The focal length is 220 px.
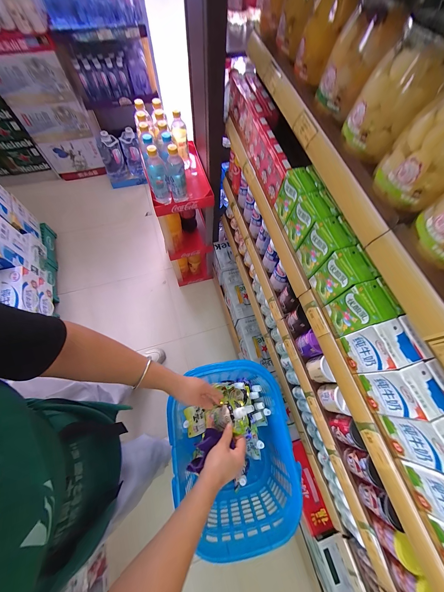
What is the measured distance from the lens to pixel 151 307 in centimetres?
150.6

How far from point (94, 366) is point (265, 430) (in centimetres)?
56.1

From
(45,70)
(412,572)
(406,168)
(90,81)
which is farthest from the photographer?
(90,81)

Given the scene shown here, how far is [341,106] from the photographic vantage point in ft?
1.182

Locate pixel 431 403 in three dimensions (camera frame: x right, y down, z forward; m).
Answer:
(0.269, 0.138, 0.284)

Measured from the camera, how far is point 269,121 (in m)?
0.538

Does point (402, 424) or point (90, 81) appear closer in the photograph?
point (402, 424)

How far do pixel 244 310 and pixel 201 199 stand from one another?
1.807 feet

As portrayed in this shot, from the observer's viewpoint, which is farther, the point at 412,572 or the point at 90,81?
the point at 90,81

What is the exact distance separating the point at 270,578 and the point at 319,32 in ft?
6.076

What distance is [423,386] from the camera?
291 mm

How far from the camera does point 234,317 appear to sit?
1.214m

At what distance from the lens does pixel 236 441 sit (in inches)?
19.11

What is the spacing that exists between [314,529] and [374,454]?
0.715 m

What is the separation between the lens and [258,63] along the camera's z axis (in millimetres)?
576

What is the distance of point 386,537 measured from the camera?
431 millimetres

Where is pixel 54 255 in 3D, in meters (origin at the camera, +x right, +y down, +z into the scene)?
(-1.158, -0.279, 1.537)

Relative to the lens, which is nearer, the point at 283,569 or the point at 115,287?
the point at 283,569

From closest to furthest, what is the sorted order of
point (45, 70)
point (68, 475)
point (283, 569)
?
1. point (68, 475)
2. point (283, 569)
3. point (45, 70)

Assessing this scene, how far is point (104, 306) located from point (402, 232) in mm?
1561

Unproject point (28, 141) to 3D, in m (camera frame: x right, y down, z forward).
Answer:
(-1.334, -1.067, 1.529)

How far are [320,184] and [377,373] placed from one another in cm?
35.0

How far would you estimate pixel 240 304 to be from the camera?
3.725 feet
